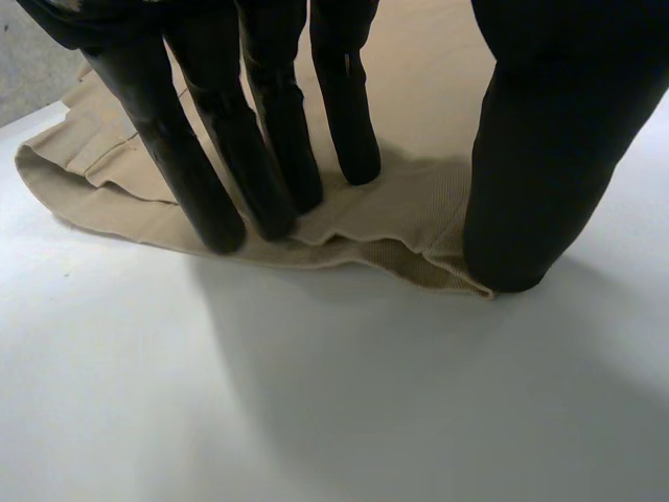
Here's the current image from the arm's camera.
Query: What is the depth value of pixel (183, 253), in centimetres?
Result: Roughly 32.0 centimetres
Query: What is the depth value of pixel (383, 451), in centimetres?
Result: Roughly 20.2 centimetres
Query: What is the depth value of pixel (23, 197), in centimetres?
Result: Roughly 43.6 centimetres
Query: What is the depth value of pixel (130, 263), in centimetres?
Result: Roughly 32.7 centimetres
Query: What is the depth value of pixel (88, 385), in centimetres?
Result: Roughly 26.4 centimetres
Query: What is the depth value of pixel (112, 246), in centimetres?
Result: Roughly 34.5 centimetres
